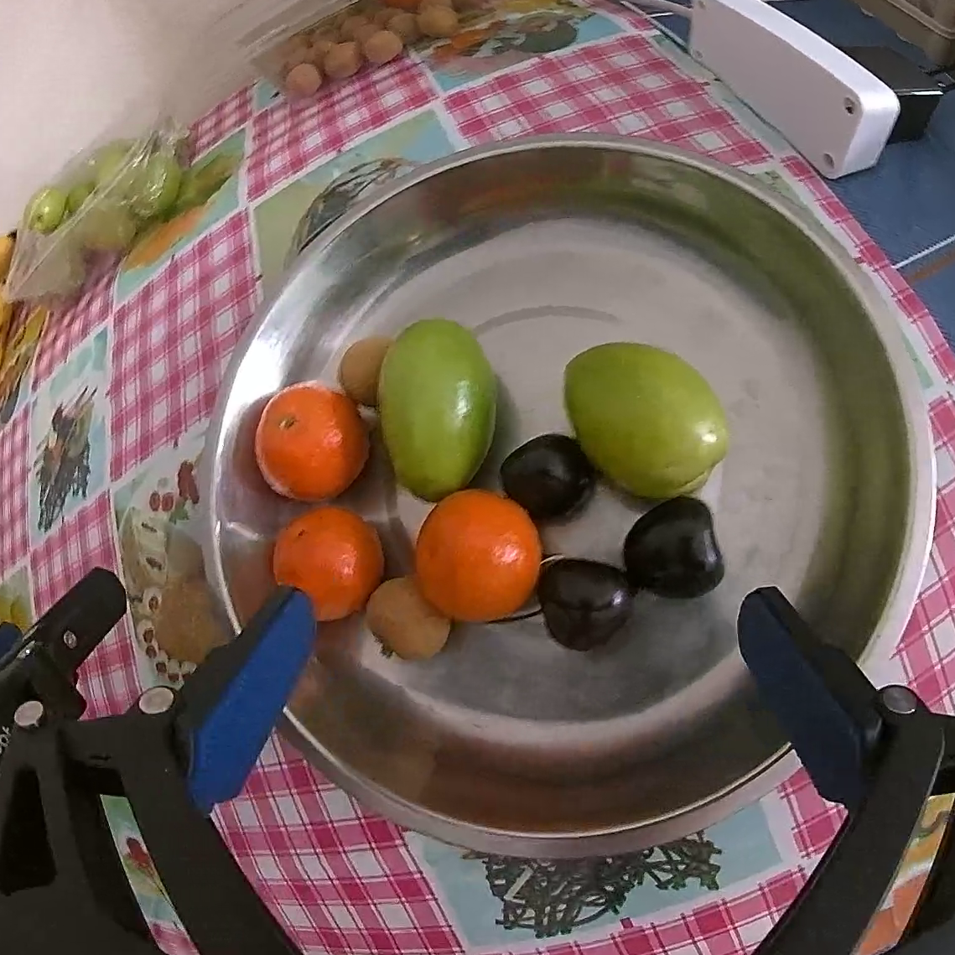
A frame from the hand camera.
Were the photo reflected across its vertical midline, where would the dark plum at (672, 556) end up, right or left? Return JSON.
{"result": "left"}
Which vertical line of a 3x3 composition grid lies closer to the dark plum: right or left? Return JSON.
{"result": "right"}
